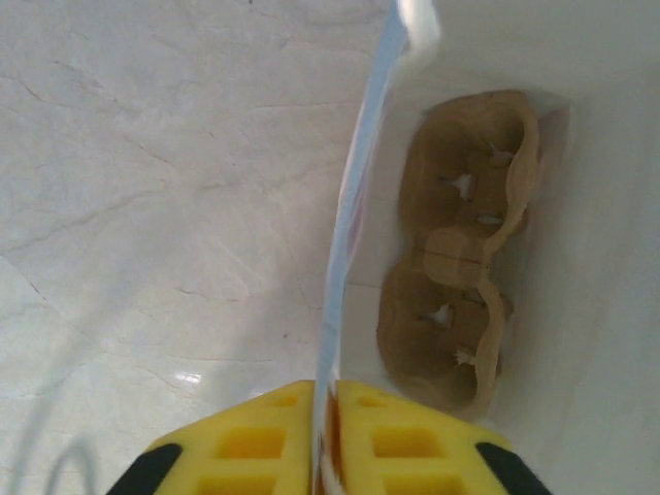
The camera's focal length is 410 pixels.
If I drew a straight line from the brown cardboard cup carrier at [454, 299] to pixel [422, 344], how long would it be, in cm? 4.2 cm
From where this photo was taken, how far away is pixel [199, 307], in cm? 32.0 cm
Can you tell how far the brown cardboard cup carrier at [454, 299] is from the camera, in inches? 11.5 in
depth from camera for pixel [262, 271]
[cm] 32.0 cm
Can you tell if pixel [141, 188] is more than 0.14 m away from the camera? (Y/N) Y
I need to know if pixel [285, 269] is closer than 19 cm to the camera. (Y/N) N
